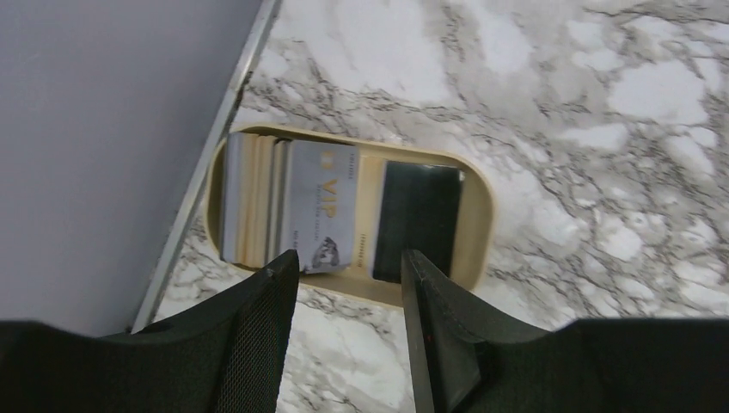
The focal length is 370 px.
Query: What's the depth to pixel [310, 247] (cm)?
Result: 25.0 cm
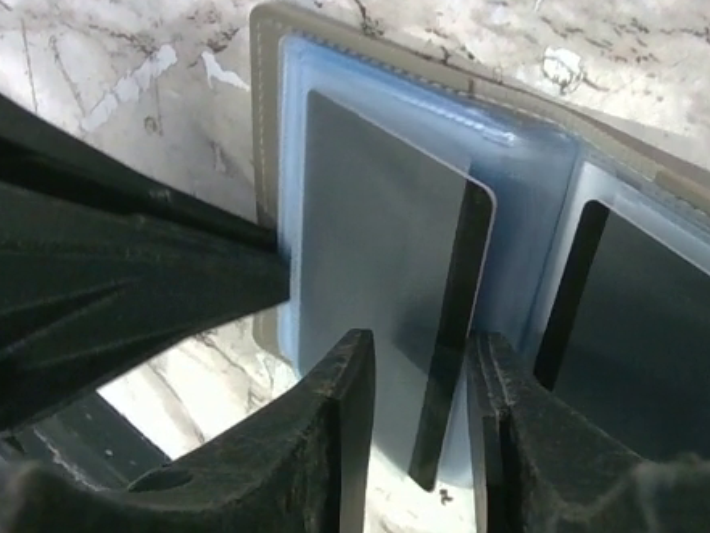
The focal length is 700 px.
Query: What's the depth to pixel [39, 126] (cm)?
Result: 16.1 cm
